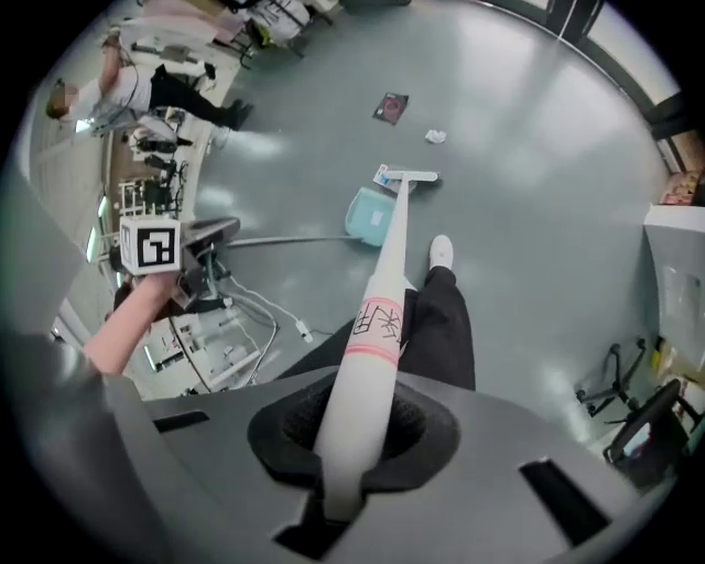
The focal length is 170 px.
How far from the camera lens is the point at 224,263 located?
5.605ft

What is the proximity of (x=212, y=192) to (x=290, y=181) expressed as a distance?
1503mm

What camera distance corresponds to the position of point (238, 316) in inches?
73.92

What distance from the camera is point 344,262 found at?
970 mm

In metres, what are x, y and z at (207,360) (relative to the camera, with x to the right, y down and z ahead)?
(-2.364, 1.263, 1.990)

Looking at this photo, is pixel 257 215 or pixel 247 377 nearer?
pixel 257 215

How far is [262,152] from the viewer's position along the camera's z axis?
1035 mm

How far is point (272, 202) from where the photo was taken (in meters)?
1.103

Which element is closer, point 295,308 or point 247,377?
point 295,308

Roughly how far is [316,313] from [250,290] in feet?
2.889

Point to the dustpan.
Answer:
(369,215)

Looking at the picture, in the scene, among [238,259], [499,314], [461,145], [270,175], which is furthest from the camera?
[238,259]

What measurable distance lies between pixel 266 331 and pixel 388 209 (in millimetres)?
1669

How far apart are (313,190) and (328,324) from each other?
0.901 metres

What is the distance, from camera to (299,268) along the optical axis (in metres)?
1.146

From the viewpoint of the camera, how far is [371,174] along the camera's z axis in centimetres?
76.3

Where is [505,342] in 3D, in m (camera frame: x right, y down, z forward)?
(0.781, 0.315, 0.668)

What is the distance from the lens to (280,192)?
3.438 ft
